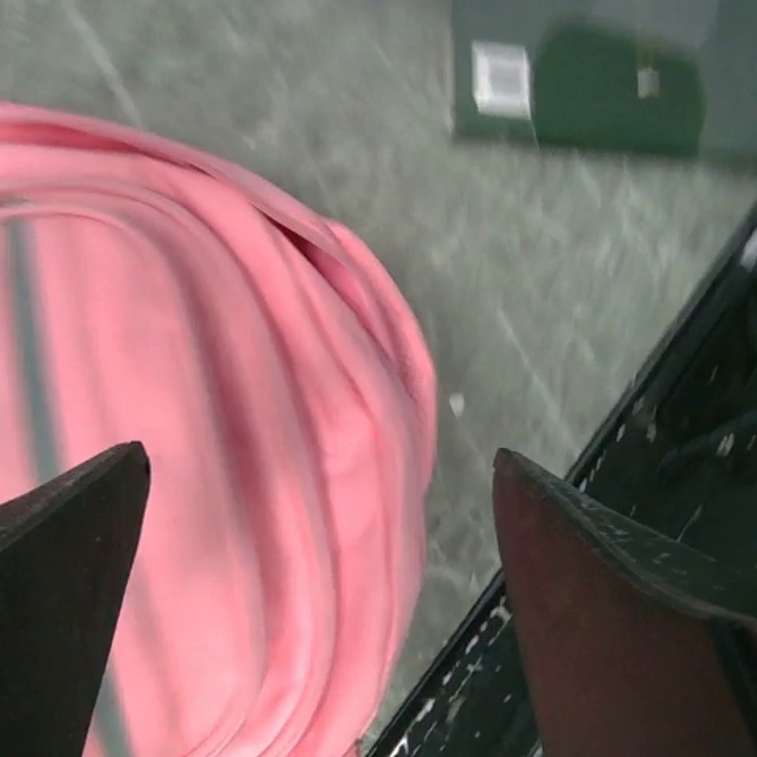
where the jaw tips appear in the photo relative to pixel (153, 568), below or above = above
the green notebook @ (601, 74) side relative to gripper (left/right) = right
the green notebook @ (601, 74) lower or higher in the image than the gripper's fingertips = higher
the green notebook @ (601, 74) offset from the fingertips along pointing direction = 30.8 cm
